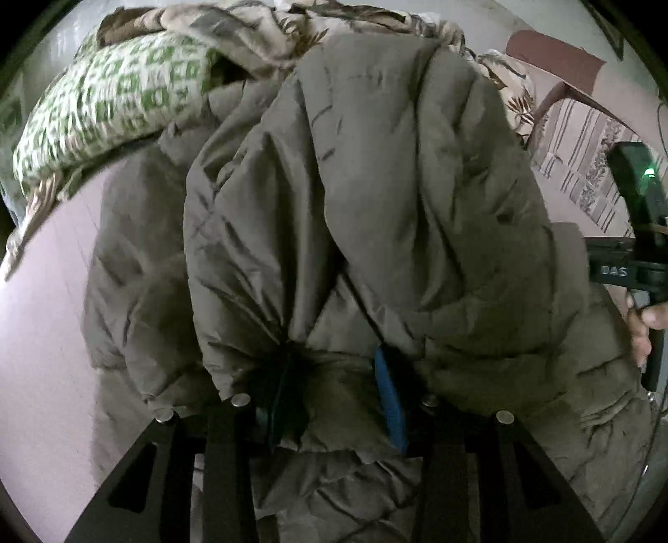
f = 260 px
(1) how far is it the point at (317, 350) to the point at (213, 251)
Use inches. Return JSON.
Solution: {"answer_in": 2.4}
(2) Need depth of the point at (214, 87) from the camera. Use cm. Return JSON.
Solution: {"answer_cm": 26.9}
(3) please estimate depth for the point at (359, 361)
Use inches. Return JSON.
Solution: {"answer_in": 4.2}
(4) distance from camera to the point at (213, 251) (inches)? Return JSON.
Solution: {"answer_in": 3.8}
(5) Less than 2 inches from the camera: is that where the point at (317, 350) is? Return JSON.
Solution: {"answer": false}
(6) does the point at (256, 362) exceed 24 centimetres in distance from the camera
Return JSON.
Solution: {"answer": false}
